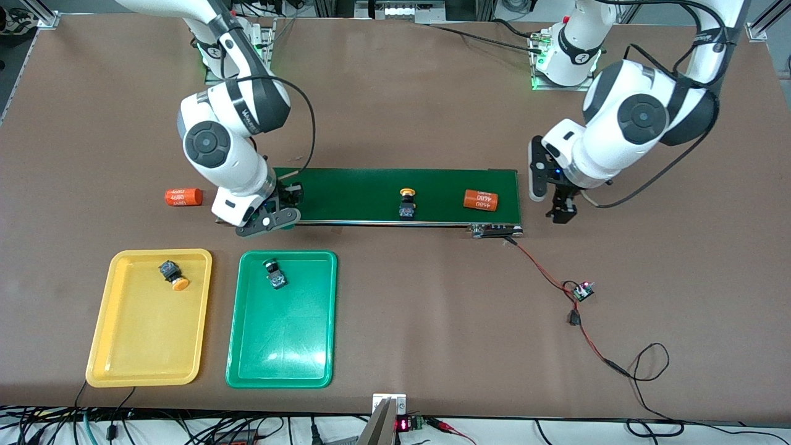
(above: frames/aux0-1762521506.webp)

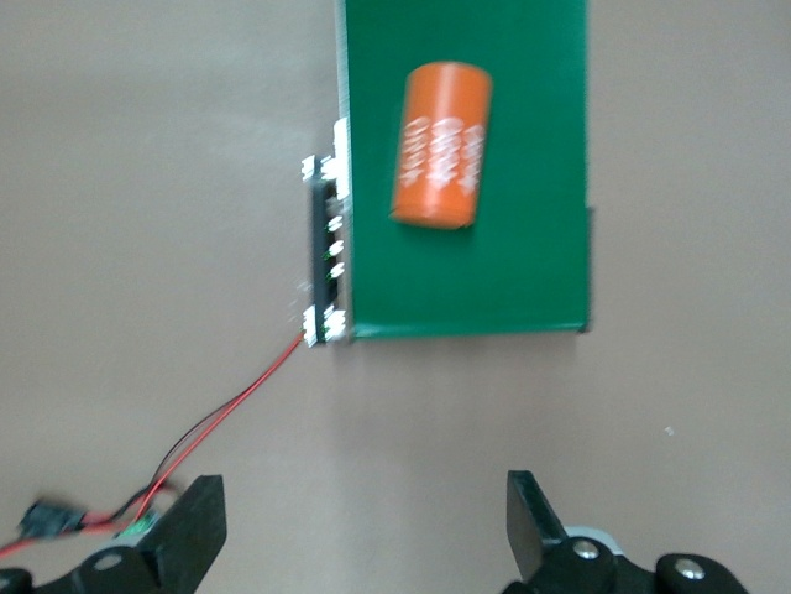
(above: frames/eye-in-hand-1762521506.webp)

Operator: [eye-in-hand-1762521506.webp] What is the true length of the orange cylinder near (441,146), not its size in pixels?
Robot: 3.7in.
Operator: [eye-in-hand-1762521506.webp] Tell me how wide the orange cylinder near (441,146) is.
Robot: 1.9in.
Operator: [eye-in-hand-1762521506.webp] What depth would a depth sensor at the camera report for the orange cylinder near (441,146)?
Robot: 10.7in.
